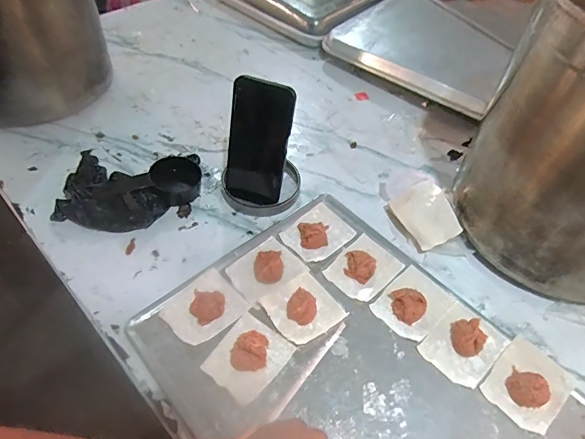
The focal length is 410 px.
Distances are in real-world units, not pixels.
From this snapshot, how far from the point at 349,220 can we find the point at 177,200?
0.811ft

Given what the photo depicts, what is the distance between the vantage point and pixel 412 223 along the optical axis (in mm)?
561

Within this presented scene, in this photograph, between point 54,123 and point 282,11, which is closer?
point 54,123

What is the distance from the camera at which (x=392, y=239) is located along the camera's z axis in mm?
566

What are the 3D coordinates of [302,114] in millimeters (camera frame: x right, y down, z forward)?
(19, -190, 744)

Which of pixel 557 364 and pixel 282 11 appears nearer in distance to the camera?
pixel 557 364

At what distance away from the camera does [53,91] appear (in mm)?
695

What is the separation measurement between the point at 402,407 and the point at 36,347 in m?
1.313

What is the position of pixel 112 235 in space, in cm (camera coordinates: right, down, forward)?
(-24.5, 2.2, 55.3)

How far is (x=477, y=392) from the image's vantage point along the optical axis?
43.0 cm

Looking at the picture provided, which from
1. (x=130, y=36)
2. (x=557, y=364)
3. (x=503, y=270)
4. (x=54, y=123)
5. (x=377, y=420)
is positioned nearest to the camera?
(x=377, y=420)

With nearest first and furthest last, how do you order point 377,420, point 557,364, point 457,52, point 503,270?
point 377,420 → point 557,364 → point 503,270 → point 457,52

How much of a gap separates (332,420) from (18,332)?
4.418 feet

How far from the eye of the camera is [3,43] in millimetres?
610

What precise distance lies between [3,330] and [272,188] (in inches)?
50.15

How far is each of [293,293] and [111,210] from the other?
0.285 meters

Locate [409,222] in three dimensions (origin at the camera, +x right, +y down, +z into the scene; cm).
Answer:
(16.2, 0.4, 56.3)

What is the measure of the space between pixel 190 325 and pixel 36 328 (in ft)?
3.801

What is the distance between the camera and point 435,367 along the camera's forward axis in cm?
44.7

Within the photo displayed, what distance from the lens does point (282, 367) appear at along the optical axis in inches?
17.33

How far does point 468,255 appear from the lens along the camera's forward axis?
54.8 cm

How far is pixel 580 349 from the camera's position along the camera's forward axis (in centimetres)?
47.3

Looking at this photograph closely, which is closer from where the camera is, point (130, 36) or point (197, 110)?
point (197, 110)
